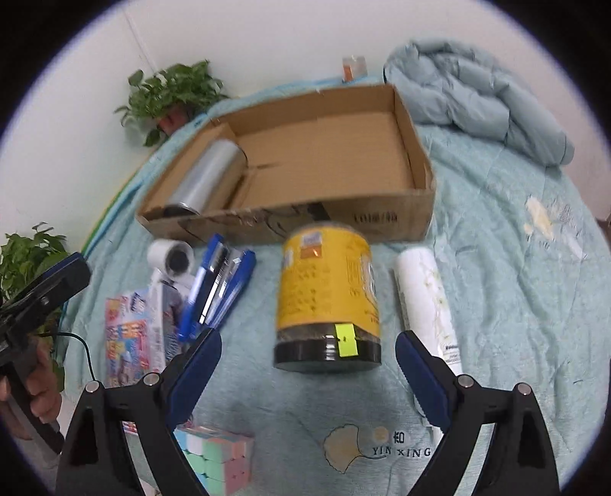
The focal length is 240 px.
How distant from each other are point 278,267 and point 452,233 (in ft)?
0.692

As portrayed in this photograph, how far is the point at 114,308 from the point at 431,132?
585mm

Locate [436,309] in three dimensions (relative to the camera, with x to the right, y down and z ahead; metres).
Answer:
(0.107, 0.039, 0.168)

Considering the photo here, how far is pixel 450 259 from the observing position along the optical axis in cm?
22.0

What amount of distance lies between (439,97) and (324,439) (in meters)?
0.550

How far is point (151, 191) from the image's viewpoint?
34.6 cm

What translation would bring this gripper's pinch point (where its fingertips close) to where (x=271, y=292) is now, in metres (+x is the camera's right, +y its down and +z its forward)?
(-0.040, -0.001, 0.131)

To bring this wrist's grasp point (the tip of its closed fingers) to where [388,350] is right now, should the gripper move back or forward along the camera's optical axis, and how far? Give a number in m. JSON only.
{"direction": "forward", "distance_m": 0.064}

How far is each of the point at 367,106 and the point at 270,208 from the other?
1.210 feet

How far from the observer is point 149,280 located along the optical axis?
32.5 centimetres

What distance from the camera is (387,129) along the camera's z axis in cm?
37.9

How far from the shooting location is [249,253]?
273mm

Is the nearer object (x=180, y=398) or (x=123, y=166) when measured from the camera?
(x=180, y=398)

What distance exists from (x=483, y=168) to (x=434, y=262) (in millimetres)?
244

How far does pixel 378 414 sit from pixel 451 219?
0.753 feet

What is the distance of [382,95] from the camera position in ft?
1.224

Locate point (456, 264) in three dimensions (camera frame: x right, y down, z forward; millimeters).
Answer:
(160, 4, 215)

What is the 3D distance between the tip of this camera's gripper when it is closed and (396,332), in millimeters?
113

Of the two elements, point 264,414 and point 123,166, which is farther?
point 123,166

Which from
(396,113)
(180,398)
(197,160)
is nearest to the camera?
(180,398)

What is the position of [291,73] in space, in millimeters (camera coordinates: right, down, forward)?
(-56, -738, 700)

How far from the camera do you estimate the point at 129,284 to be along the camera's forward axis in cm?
33.5

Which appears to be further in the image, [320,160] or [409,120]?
[320,160]

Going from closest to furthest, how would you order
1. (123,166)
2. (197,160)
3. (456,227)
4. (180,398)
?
(180,398) → (456,227) → (197,160) → (123,166)

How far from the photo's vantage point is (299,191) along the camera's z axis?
0.335 metres

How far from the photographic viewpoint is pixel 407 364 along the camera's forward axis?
9.1cm

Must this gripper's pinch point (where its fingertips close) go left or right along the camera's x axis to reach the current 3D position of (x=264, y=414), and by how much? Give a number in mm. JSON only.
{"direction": "left", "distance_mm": 41}
